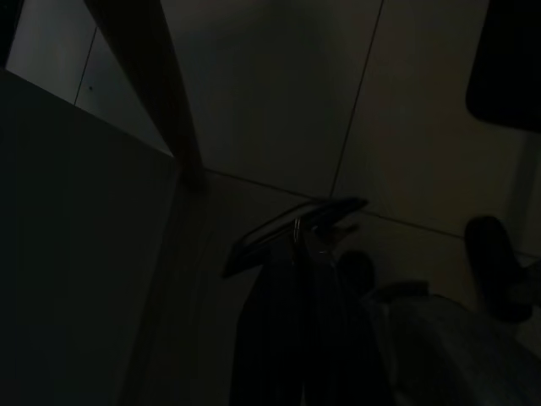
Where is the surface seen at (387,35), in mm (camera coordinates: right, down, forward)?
(231, -330, 656)

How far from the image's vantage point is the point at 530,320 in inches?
24.21

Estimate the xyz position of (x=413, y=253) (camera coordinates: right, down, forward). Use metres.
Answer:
(0.269, 0.090, 0.629)

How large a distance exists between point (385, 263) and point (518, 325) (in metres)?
0.265

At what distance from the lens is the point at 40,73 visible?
68.2 cm

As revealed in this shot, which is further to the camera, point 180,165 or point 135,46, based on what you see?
point 180,165

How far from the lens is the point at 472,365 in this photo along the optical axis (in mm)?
191

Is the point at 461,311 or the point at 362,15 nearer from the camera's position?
the point at 461,311

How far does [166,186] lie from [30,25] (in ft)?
1.587

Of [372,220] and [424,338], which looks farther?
[372,220]

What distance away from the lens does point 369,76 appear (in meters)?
0.654

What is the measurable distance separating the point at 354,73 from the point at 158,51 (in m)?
0.485

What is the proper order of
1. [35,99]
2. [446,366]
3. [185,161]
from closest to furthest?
1. [446,366]
2. [35,99]
3. [185,161]

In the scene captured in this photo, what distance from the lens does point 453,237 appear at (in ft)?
2.057

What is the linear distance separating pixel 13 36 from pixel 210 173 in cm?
50.0

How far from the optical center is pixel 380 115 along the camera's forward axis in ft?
2.127

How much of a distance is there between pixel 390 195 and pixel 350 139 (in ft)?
0.426

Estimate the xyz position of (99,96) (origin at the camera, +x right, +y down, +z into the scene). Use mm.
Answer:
(-343, -220, 681)

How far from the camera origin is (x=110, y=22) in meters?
0.217

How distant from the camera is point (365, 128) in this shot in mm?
649

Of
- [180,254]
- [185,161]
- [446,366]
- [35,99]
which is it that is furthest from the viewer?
[180,254]

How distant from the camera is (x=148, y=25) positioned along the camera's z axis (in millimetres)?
237

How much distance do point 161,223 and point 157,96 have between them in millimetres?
311
